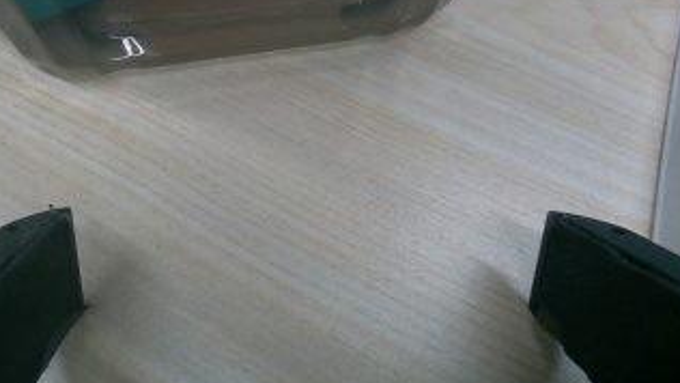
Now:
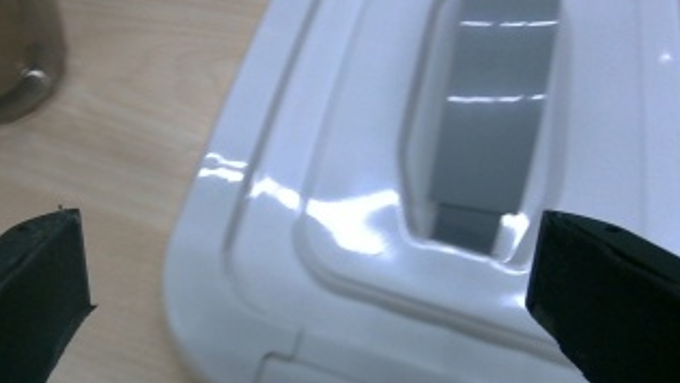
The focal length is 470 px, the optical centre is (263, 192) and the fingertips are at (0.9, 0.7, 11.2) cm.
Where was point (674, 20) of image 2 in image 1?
out of view
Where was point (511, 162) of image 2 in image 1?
out of view
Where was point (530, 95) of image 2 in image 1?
out of view
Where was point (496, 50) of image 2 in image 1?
out of view
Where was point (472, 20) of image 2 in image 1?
out of view
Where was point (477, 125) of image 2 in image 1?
out of view
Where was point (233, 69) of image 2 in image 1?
[673, 24]
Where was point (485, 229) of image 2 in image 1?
out of view
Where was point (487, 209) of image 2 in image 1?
out of view
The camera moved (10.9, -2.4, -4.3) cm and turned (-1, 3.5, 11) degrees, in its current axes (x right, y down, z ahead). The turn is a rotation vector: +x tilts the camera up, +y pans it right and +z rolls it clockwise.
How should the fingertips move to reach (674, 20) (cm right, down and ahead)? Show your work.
Same point in image 1: out of view, so can't triangulate
Depth ~ 18.0 cm
Right of the camera ~ 15.9 cm
Down from the camera ~ -6.7 cm
From the fingertips = (right, down, depth) - fingertips = (15.9, -6.7, 18.0) - (0.9, 0.7, 11.2) = (15.0, -7.4, 6.8) cm
Between the fingers? no
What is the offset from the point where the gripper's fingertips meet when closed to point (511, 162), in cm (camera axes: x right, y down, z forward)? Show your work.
Same point in image 1: out of view, so can't triangulate
Depth ~ 13.4 cm
Right of the camera = (x - centre x) * depth / focal length = (511 - 263) * 13.4 / 470 = 7.1 cm
Down from the camera = (y - centre y) * depth / focal length = (162 - 192) * 13.4 / 470 = -0.9 cm
From the fingertips = (right, down, depth) - fingertips = (7.1, -0.9, 13.4) - (0.9, 0.7, 11.2) = (6.2, -1.6, 2.2) cm
Between the fingers? no
